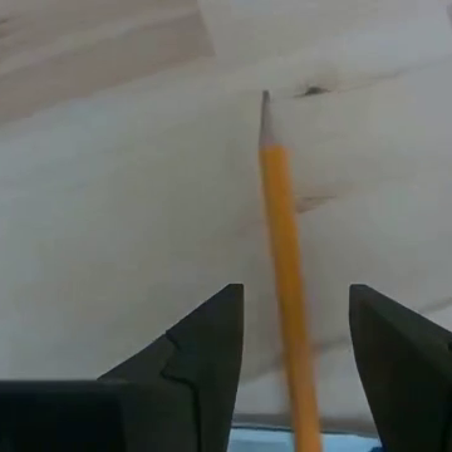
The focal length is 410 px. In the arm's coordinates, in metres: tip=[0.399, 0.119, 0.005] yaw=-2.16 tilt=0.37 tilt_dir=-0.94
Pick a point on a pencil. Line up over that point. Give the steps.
Pencil: pixel (283, 239)
Spot straight below the gripper: (288, 288)
Offset right in the image ≈ -0.001 m
Offset up in the image ≈ 0.015 m
Image right, in the arm's axes = (cos(yaw), sin(yaw)) = (cos(-2.16), sin(-2.16)) = (-0.556, -0.831)
Image up, in the arm's axes = (-sin(yaw), cos(yaw)) = (0.831, -0.556)
Move = offset right × image right + offset up × image up = -0.001 × (-0.556, -0.831) + 0.015 × (0.831, -0.556) = (0.013, -0.008) m
New position = tip + move = (0.399, 0.119) + (0.013, -0.008) = (0.412, 0.111) m
Distance to move = √(0.013² + (-0.008)²) = 0.015 m
Already lined up (within 0.02 m)? 0.015 < 0.02, so yes
